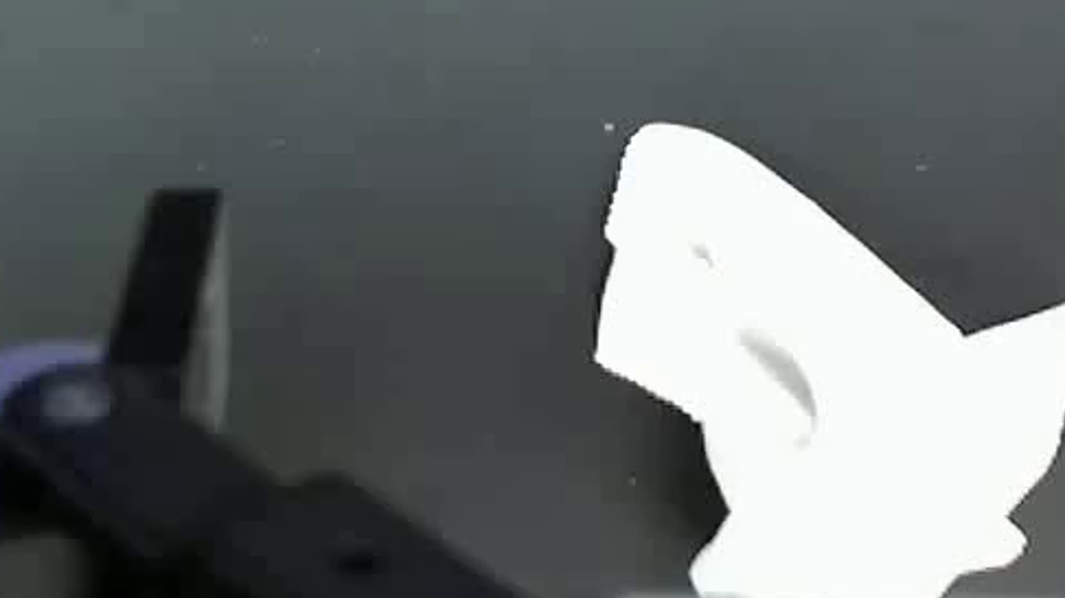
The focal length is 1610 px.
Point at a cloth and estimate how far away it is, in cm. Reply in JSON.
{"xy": [849, 393], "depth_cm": 46.5}
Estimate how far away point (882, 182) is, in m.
0.50
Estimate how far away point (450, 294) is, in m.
0.49
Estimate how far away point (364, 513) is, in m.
0.10
